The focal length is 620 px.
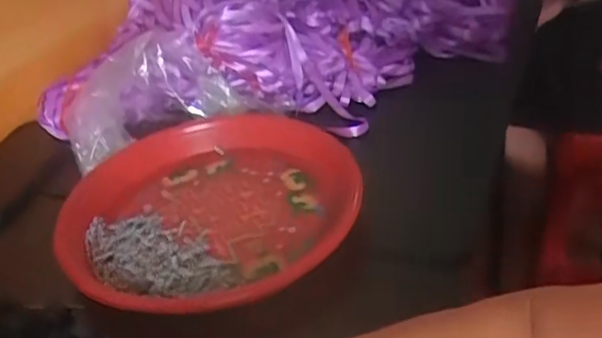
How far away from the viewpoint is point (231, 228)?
49.6 cm

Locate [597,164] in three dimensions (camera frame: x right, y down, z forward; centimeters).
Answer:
(54.5, -0.8, 114.6)

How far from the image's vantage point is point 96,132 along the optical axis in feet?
1.81

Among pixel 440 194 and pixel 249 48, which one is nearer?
pixel 249 48

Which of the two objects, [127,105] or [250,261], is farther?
[127,105]

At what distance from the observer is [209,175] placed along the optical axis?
0.56 meters

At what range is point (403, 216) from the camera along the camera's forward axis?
114.7 centimetres

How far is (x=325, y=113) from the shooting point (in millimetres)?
651

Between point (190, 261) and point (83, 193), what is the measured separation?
0.409ft

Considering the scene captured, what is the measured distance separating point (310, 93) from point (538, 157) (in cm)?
80.1

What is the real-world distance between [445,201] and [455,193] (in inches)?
0.93

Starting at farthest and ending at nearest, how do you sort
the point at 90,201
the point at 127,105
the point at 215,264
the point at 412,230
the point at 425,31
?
the point at 412,230
the point at 425,31
the point at 127,105
the point at 90,201
the point at 215,264

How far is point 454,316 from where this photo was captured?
320mm

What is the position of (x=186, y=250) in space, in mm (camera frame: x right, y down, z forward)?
(-86, 61, 468)

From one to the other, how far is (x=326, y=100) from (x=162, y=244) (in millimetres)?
248

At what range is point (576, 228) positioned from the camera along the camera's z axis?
1.32 metres

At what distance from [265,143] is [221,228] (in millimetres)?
105

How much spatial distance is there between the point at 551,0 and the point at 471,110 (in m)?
0.36

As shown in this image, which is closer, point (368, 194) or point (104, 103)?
point (104, 103)

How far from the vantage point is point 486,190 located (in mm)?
1247

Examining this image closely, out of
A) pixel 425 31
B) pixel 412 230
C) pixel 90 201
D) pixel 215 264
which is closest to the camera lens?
pixel 215 264

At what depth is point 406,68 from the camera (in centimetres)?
69.7

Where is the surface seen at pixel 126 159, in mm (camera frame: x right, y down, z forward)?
(-153, -9, 546)
